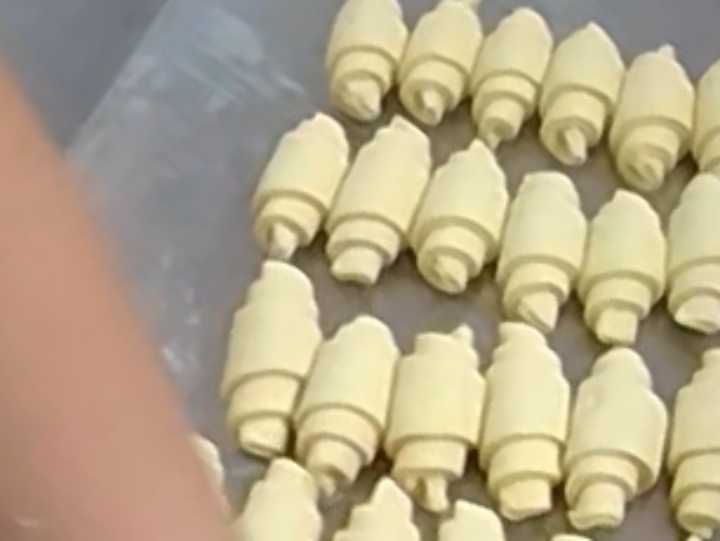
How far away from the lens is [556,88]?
2.084 ft

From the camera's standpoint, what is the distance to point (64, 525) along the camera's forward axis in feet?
1.125

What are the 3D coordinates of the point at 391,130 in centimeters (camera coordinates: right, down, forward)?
(1.5, -6.3, 63.1)

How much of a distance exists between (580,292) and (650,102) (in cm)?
11.2

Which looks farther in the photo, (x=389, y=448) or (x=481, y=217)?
(x=481, y=217)

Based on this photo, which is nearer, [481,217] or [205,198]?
[481,217]

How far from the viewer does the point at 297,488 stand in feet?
1.686

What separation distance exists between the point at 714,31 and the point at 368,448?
0.328 metres

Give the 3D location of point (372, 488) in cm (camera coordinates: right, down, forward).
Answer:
(0.5, 8.0, 51.6)

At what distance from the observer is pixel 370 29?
2.189ft

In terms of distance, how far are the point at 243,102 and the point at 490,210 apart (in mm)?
148

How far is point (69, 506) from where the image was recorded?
343 mm

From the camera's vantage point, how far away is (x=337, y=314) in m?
0.593

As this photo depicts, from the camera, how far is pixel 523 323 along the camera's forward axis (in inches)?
21.92

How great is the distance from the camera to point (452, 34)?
0.659 metres

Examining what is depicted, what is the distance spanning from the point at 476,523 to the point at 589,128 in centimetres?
20.8

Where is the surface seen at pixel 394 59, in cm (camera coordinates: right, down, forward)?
(1.6, -9.9, 65.7)

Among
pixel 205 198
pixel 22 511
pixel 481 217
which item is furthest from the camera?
pixel 205 198

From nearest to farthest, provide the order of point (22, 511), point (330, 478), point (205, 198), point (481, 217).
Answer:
point (22, 511), point (330, 478), point (481, 217), point (205, 198)

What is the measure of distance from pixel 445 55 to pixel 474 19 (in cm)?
2.8

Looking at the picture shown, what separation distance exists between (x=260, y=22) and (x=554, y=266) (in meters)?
0.221

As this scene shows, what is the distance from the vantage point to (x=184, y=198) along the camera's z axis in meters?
0.657

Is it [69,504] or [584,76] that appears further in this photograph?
[584,76]
